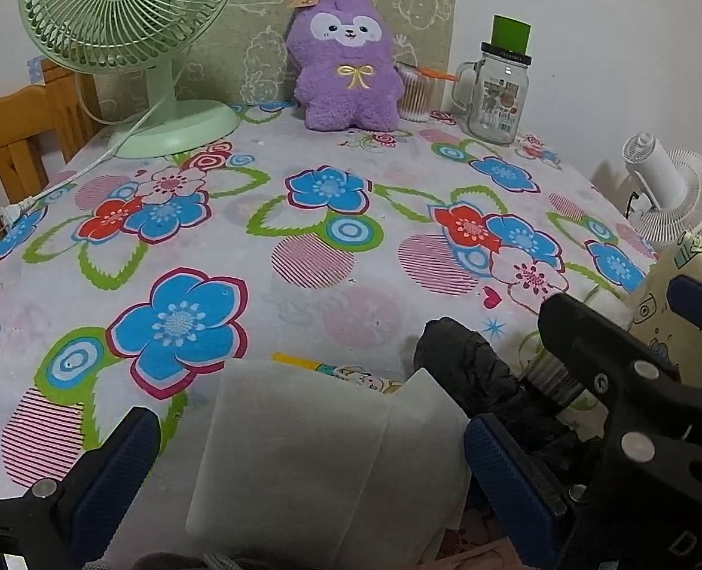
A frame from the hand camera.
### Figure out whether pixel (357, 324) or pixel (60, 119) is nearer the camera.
pixel (357, 324)

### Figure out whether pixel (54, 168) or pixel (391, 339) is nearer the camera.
pixel (391, 339)

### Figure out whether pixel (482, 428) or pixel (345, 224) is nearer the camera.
pixel (482, 428)

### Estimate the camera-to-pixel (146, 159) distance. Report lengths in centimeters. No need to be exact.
35

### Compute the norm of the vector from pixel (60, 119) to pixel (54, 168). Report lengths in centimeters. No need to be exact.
12

